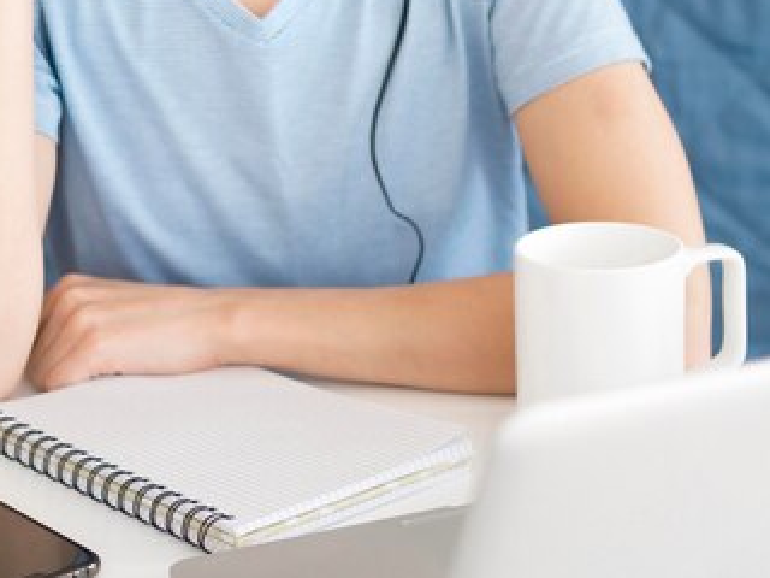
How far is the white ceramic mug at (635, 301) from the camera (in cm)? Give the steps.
Edge pixels: (515, 315), (747, 315)
Real size: about 10.7 cm
Size in the image = 747 - 515 = 232 px
Focal length: about 1930 px
Distance from the camera = focal length * real size / size in the image = 1930 * 10.7 / 232 = 89.0 cm
